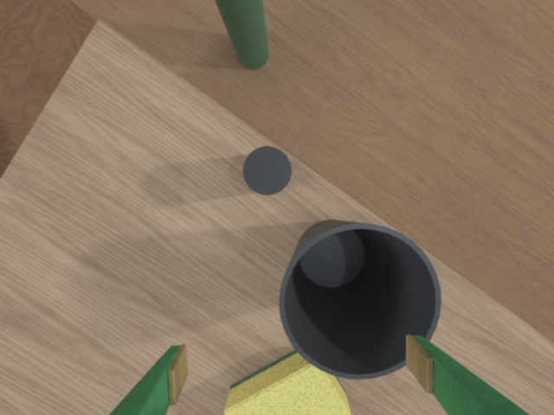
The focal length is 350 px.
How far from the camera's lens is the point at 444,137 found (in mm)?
992

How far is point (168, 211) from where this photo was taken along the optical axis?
304mm

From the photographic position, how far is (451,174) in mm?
1002

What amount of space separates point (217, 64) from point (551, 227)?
1073 mm

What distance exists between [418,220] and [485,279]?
0.268 metres

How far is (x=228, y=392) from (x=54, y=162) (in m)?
0.252

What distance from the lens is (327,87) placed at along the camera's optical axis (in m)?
0.984

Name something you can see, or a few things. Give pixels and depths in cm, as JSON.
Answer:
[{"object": "sponge", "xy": [287, 391], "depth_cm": 27.9}, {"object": "cup", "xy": [357, 298], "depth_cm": 27.3}, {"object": "cylinder", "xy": [267, 170], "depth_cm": 23.9}]

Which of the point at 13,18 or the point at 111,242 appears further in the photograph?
the point at 13,18

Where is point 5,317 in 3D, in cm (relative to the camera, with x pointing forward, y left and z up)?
(31.6, 24.7, -10.0)

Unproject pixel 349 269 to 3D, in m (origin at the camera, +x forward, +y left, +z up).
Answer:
(0.302, -0.063, -0.054)

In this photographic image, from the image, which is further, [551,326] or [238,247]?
[551,326]

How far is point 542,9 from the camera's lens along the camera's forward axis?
0.953 m

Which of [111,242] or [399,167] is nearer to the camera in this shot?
[111,242]

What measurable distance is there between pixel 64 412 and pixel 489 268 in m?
1.084

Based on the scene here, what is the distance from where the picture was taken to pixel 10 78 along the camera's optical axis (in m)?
0.494

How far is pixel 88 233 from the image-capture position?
0.307 m

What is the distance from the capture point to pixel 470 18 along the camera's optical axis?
959 mm
